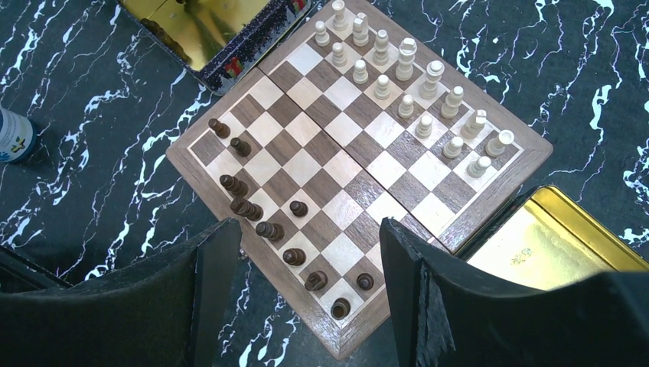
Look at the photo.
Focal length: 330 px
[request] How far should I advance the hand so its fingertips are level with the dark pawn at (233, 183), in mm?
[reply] roughly 124 millimetres
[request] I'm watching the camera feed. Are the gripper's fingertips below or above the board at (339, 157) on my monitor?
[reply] below
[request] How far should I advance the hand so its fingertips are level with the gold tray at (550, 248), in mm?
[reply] roughly 71 millimetres
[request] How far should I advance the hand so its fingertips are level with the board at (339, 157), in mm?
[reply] roughly 158 millimetres
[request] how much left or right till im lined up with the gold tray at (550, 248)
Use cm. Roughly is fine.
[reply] 22 centimetres right
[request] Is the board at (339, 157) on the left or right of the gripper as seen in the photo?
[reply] right
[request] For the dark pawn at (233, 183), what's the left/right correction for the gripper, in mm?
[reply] 78 millimetres left
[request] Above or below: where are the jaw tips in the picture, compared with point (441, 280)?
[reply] above
